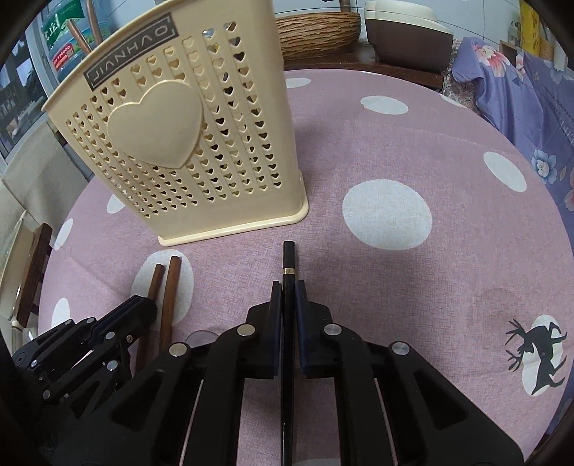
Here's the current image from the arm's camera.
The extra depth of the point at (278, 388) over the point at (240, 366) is 3.6 centimetres.
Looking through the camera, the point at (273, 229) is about 16.0 centimetres away.
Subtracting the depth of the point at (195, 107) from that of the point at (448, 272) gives 3.4 centimetres.
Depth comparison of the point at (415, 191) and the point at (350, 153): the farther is the point at (350, 153).
